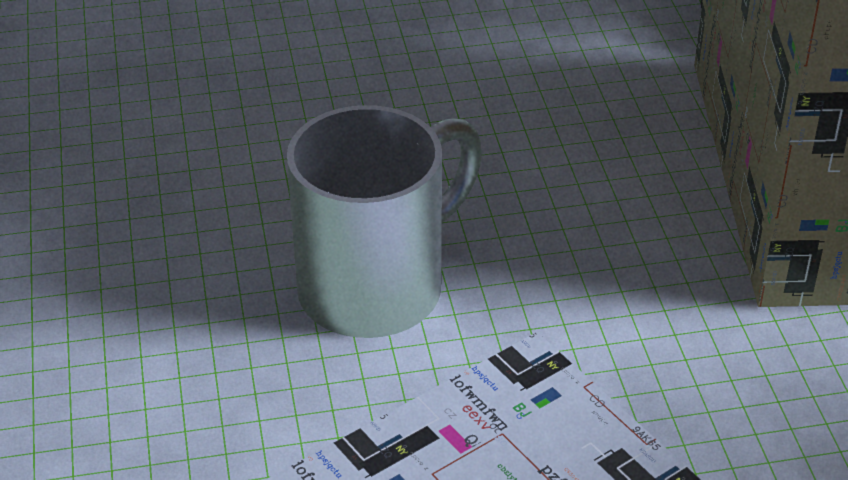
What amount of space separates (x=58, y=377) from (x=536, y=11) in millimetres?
368

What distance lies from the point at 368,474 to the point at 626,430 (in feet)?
0.371

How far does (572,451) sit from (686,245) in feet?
0.478

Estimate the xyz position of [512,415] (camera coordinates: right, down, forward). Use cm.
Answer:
(3.8, 7.6, 70.2)

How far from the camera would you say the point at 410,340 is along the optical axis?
29.01 inches

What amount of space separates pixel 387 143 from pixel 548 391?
136 mm

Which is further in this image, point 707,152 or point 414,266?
point 707,152

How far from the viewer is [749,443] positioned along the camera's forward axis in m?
0.691

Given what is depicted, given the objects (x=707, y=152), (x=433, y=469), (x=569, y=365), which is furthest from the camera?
(x=707, y=152)

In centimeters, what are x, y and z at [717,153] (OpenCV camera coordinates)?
(15.2, -4.5, 83.5)

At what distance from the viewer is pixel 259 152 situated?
33.01 inches

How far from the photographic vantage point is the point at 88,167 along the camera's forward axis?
83.0 centimetres

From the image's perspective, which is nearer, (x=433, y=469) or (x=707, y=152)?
(x=433, y=469)

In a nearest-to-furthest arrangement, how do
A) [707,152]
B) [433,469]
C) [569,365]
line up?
1. [433,469]
2. [569,365]
3. [707,152]

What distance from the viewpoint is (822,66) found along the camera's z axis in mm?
659

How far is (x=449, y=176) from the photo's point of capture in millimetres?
824

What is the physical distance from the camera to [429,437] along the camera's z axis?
0.693m

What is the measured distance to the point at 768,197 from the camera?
725mm

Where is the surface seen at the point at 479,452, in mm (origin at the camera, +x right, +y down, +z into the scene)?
(24, 90, 687)

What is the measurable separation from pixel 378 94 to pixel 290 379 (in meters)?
0.213

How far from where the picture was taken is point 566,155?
2.743 feet

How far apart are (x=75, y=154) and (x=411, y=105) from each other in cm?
17.9
